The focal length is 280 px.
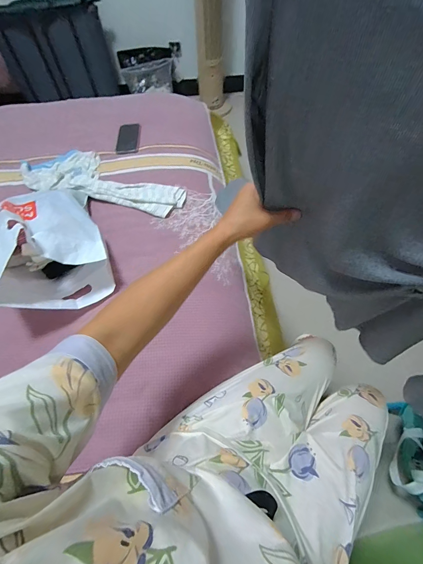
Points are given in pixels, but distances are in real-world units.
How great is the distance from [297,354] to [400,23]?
21.45 inches

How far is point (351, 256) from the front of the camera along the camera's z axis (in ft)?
1.07

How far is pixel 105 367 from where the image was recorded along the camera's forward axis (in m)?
0.30

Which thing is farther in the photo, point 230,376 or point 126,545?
point 230,376

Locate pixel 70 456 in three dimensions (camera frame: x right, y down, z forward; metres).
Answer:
(-0.126, 0.156, 0.250)

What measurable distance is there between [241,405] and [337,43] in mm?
496

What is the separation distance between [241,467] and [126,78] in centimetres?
252.5

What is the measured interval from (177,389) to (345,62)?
1.863 ft

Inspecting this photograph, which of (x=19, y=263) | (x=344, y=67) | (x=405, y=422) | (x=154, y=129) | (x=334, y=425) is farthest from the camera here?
(x=154, y=129)

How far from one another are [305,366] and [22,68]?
2312mm

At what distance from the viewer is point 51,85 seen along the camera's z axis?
1824 millimetres

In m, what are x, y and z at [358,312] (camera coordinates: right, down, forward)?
(0.233, 0.049, 0.439)

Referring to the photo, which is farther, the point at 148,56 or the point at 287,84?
the point at 148,56

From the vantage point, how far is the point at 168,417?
0.56 meters

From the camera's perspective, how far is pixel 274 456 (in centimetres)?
46.6

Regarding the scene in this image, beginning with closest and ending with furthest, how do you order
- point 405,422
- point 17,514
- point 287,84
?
point 17,514 < point 287,84 < point 405,422

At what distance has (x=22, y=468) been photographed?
7.83 inches

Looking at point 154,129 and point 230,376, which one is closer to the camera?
point 230,376

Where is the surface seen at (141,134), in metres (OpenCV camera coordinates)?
(-0.269, -0.563, 1.035)

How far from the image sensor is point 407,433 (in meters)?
0.82

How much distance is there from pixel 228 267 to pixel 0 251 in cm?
50.2

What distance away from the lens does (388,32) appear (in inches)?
6.97

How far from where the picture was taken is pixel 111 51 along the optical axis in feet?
6.14
